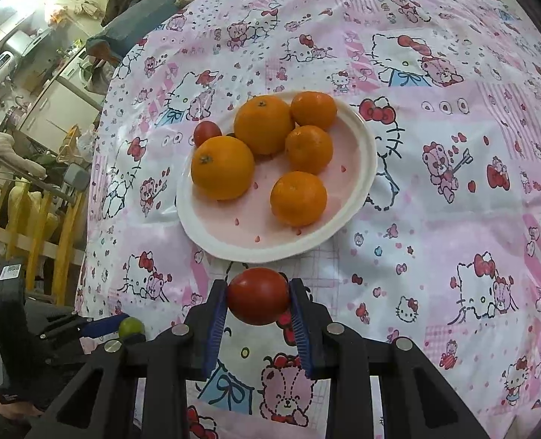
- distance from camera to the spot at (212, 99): 288 millimeters
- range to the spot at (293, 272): 184 millimeters
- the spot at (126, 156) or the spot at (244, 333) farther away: the spot at (126, 156)
